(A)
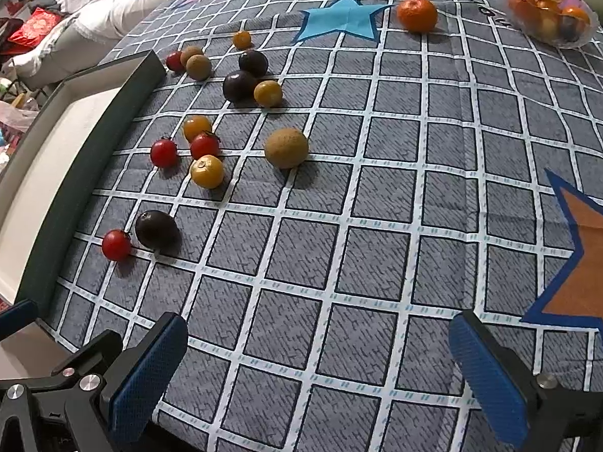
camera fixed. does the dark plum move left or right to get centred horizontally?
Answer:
Right
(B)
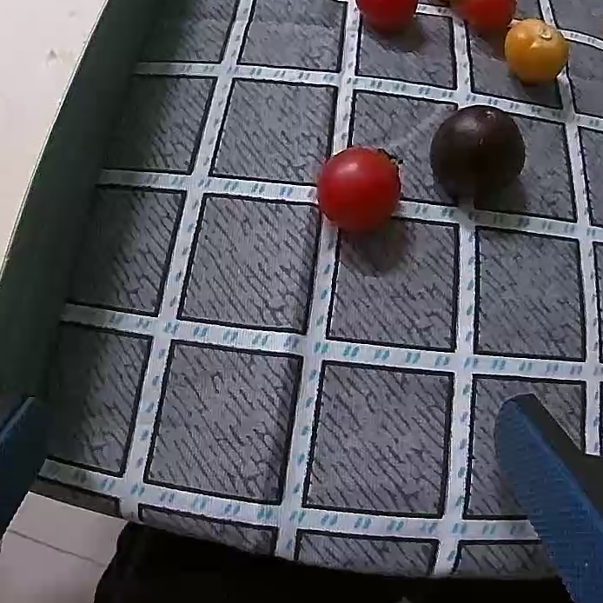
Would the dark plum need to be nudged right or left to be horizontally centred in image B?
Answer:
Left
